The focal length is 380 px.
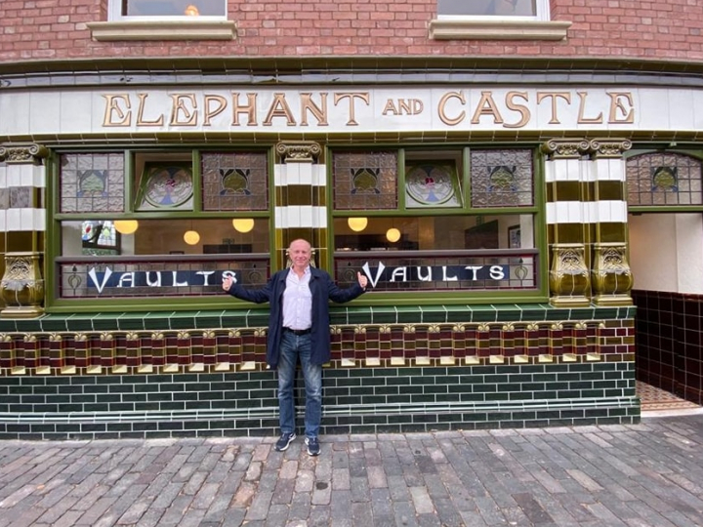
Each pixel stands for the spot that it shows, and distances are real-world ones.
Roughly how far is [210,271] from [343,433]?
2.33 m

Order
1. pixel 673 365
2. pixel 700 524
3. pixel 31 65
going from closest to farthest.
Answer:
1. pixel 700 524
2. pixel 31 65
3. pixel 673 365

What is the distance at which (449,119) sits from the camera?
4321mm

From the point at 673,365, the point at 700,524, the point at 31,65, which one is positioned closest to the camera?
the point at 700,524

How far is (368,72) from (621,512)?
4600mm

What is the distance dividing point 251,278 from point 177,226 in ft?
3.43

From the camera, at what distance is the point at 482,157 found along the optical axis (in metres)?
4.46

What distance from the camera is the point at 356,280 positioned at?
4.33 m

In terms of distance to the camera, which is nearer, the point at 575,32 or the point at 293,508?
the point at 293,508

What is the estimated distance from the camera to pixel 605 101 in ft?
14.5

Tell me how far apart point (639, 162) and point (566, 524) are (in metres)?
4.08

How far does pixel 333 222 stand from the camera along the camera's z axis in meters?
4.34

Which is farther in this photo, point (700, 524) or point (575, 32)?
point (575, 32)

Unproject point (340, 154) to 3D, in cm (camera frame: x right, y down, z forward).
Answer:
(-13, -126, 439)

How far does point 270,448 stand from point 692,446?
13.7ft

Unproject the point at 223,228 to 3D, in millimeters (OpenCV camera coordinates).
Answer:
(-1471, -397, 4309)

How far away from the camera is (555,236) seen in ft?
14.3

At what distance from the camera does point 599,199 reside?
4.33 m

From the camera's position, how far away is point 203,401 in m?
4.15

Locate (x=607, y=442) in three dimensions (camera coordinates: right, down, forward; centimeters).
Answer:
(259, 181, 385)

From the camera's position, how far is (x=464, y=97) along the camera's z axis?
4338 millimetres

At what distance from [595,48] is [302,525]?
5.74 m
